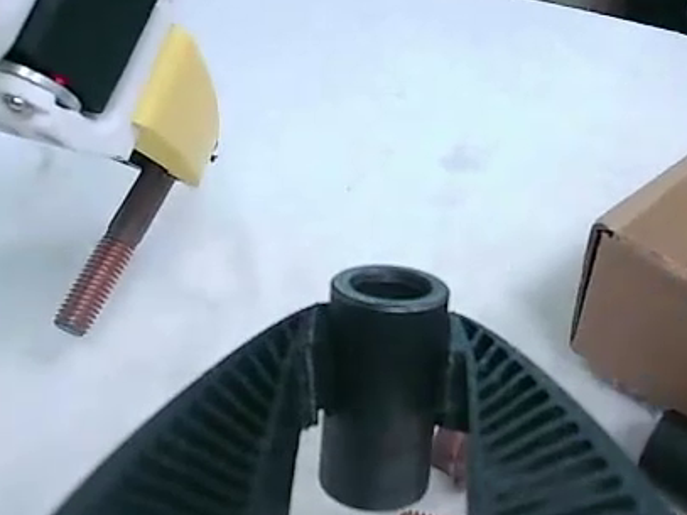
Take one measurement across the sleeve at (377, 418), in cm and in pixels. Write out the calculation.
Physical span ≈ 4.1 cm
Edges: (372, 510), (388, 266)
Span in pixels = √((388 − 372)² + (510 − 266)²) = 245 px
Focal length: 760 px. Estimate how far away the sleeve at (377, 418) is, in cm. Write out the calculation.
Distance = focal length × physical span / span in pixels = 760 × 4.1 / 245 = 12.7 cm
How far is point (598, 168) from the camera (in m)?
0.32
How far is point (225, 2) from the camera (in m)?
0.51
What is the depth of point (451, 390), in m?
0.12
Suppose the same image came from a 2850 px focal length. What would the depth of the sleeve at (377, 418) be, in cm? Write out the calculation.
Distance = focal length × physical span / span in pixels = 2850 × 4.1 / 245 = 47.7 cm
